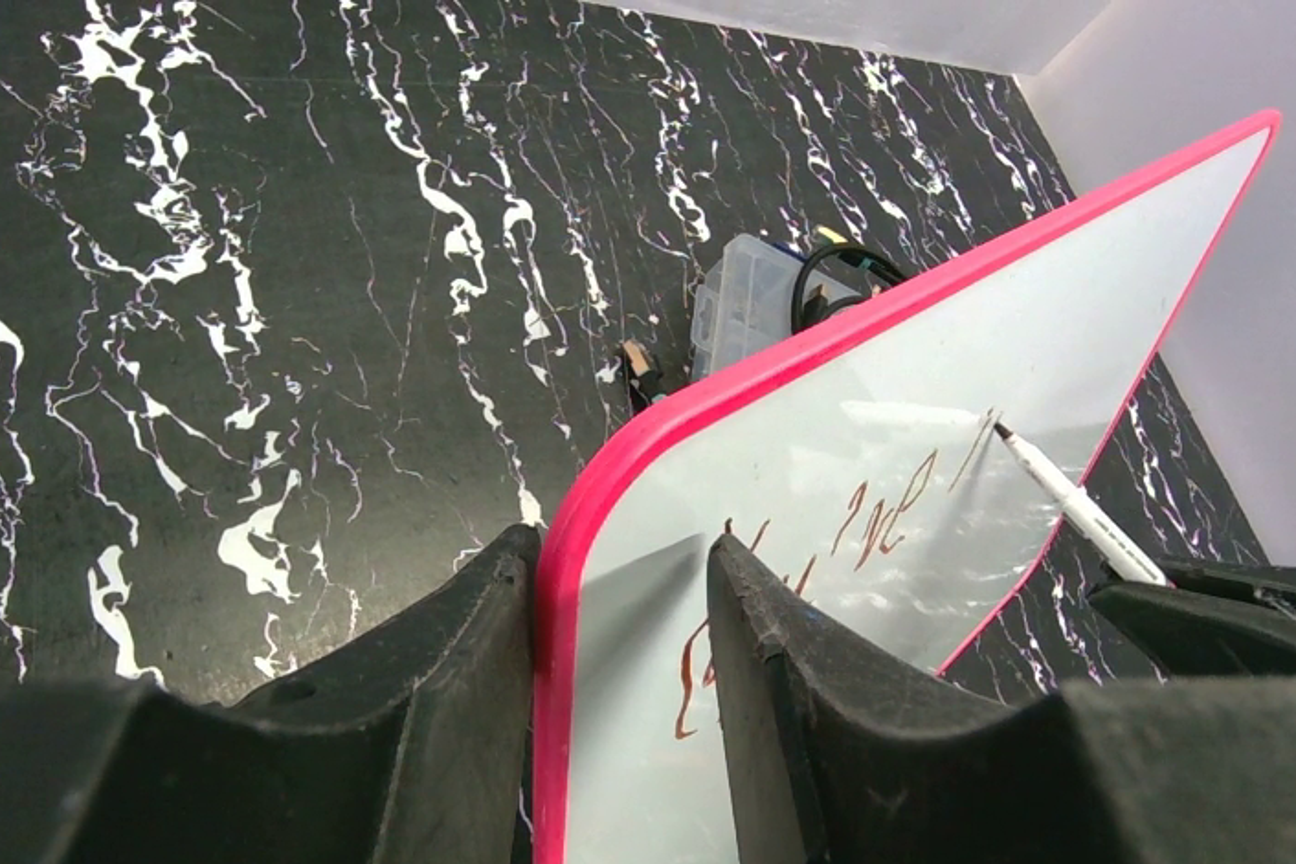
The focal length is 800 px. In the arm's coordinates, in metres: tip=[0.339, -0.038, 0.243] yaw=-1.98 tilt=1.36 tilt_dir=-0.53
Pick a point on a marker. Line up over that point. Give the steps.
Marker: at (1131, 564)
Where the gripper would land: (621, 542)
Error right in the image ≈ 0.205 m
Error up in the image ≈ 0.031 m, after correcting for the viewing angle (in raw pixels, the point is below the landing spot)
Image right, in the arm's axes = (cos(yaw), sin(yaw)) = (cos(-1.98), sin(-1.98)) = (-0.398, -0.917)
Image up, in the arm's axes = (-sin(yaw), cos(yaw)) = (0.917, -0.398)
Move = error right × image right + error up × image up = 0.205 × (-0.398, -0.917) + 0.031 × (0.917, -0.398) = (-0.053, -0.200) m
Target = tip + move = (0.339, -0.038) + (-0.053, -0.200) = (0.286, -0.238) m
Length of the move = √((-0.053)² + (-0.200)²) = 0.207 m
Lined up already (within 0.02 m)? 0.207 ≥ 0.02, so no
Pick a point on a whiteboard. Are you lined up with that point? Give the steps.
Whiteboard: at (823, 454)
Where the gripper would land: (621, 542)
Error right in the image ≈ 0.044 m
Error up in the image ≈ 0.024 m
Image right, in the arm's axes = (cos(yaw), sin(yaw)) = (cos(-1.98), sin(-1.98)) = (-0.398, -0.917)
Image up, in the arm's axes = (-sin(yaw), cos(yaw)) = (0.917, -0.398)
Move = error right × image right + error up × image up = 0.044 × (-0.398, -0.917) + 0.024 × (0.917, -0.398) = (0.004, -0.050) m
Target = tip + move = (0.339, -0.038) + (0.004, -0.050) = (0.343, -0.088) m
Length of the move = √(0.004² + (-0.050)²) = 0.050 m
Lined up (within 0.02 m)? 0.050 ≥ 0.02, so no
